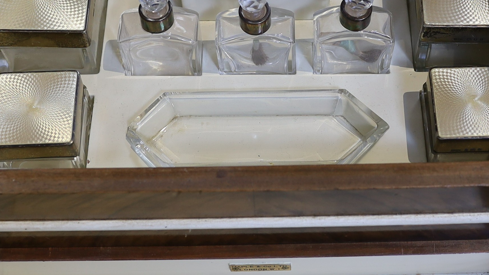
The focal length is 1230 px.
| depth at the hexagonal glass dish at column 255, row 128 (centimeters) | 86.8 |
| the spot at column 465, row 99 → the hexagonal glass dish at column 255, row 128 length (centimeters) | 14.9 |
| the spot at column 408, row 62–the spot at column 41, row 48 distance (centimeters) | 26.5 |
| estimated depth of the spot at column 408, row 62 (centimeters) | 89.1 |
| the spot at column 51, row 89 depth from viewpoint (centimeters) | 83.7 |
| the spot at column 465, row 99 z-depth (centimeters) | 82.9 |
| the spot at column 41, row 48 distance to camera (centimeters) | 87.5 |
